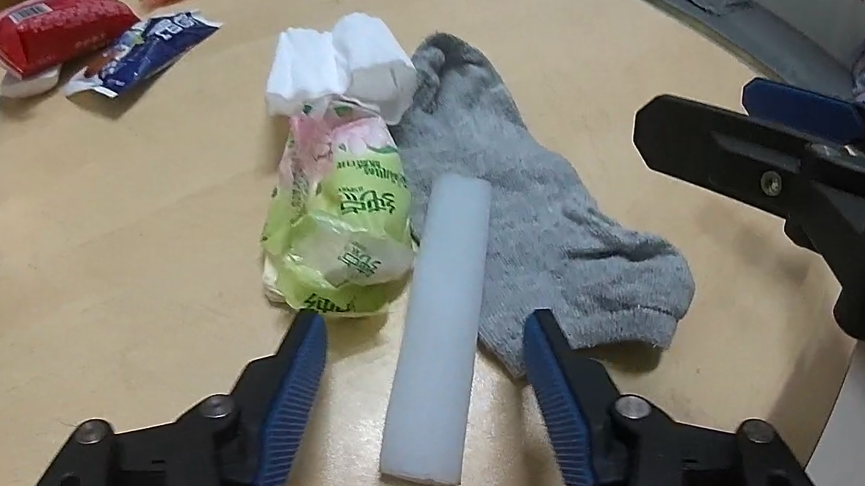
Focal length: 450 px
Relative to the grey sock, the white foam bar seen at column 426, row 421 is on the left in the image.
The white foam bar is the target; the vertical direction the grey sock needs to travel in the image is down.
